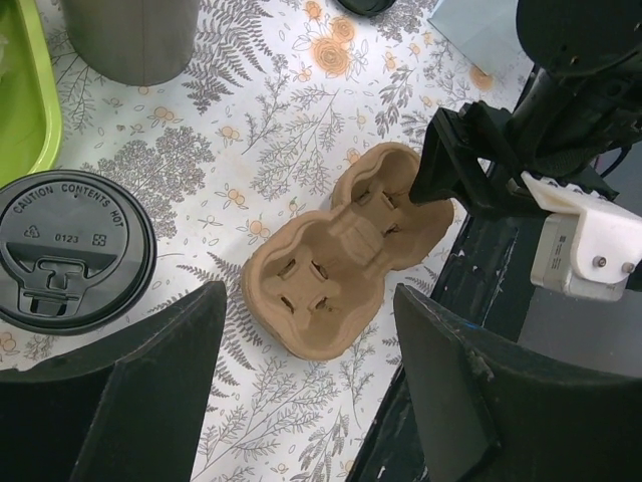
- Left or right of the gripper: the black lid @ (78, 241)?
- left
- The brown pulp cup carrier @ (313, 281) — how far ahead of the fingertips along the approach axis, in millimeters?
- ~119 millimeters
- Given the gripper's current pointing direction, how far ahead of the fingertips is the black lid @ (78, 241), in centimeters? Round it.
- ~5 centimeters
